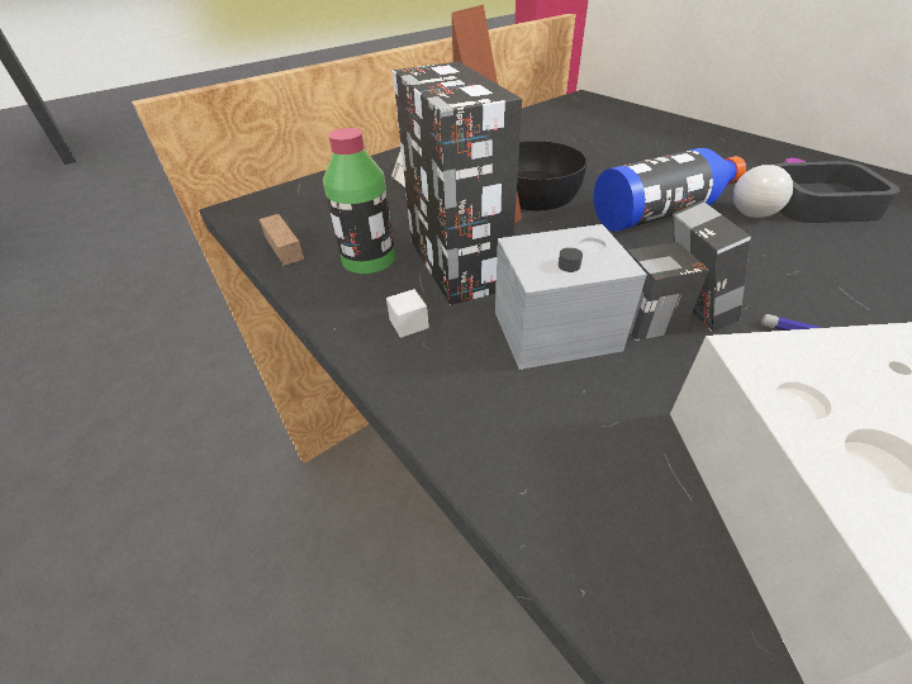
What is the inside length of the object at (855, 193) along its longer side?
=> 9.5 cm
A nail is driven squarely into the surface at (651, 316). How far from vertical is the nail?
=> 90 degrees
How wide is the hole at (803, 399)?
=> 2.6 cm
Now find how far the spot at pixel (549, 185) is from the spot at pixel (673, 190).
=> 13.2 cm
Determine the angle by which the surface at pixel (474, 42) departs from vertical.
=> 16 degrees
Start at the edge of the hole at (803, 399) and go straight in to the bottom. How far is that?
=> 0.5 cm
